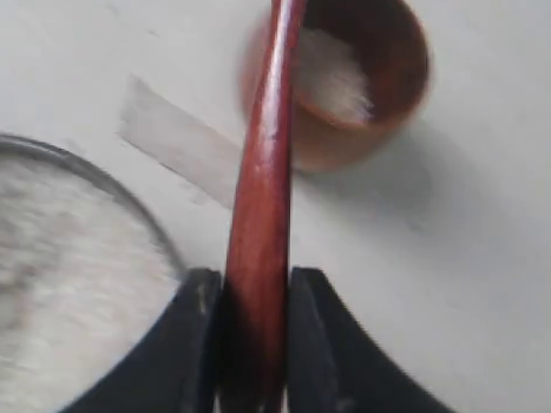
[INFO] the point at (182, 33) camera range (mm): 281
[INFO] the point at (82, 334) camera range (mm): 208
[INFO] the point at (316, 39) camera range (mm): 263
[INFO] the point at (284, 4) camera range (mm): 117
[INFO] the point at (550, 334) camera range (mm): 319
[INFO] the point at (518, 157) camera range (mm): 332
